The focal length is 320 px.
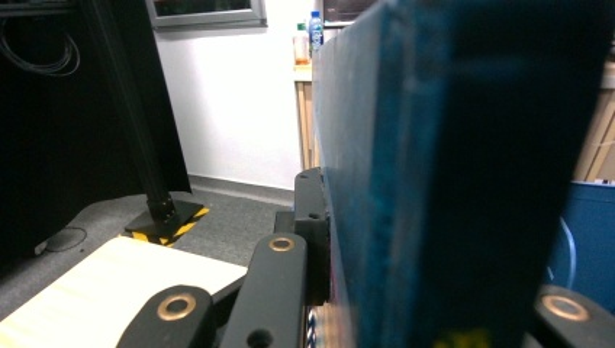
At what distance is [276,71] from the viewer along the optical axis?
143.6 centimetres

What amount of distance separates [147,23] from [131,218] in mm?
1054

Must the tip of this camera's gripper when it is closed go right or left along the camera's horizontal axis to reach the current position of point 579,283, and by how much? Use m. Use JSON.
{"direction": "right", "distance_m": 0.216}

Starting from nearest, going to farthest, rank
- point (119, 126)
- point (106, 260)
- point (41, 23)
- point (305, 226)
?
point (305, 226) < point (106, 260) < point (41, 23) < point (119, 126)

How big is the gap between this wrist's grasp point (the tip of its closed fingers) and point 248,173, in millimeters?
1722

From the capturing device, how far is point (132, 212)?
181.1 centimetres

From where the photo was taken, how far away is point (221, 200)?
183.3 centimetres

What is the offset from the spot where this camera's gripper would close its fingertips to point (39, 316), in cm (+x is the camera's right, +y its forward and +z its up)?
(-42.0, 37.1, -21.4)

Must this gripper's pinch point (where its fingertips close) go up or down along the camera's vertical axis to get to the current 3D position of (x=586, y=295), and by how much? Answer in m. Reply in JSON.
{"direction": "down", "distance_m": 0.095}

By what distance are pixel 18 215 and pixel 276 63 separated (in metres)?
1.29

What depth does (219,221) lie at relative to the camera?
1.66 m

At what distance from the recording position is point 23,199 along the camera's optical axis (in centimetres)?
133.1

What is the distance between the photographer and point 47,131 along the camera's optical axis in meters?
1.33

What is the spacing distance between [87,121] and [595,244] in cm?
173.7

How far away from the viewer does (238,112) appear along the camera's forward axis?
1.61 metres

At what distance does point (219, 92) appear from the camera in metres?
1.58

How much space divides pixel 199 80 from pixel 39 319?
1.32 meters

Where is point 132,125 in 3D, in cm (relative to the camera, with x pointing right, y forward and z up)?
(-78.9, 142.4, 22.0)

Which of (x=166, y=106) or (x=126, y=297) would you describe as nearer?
(x=126, y=297)

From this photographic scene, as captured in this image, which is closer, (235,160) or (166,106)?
(166,106)

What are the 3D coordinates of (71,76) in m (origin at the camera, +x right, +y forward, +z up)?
(-0.994, 1.323, 0.414)

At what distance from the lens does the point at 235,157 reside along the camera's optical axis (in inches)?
69.88

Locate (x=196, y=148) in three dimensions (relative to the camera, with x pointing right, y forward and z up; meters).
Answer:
(-0.642, 1.839, 0.147)

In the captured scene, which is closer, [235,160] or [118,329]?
[118,329]

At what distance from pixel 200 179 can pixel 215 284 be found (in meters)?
1.51

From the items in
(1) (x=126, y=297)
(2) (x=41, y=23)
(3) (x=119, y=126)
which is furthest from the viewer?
(3) (x=119, y=126)

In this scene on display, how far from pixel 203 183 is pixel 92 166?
593 millimetres
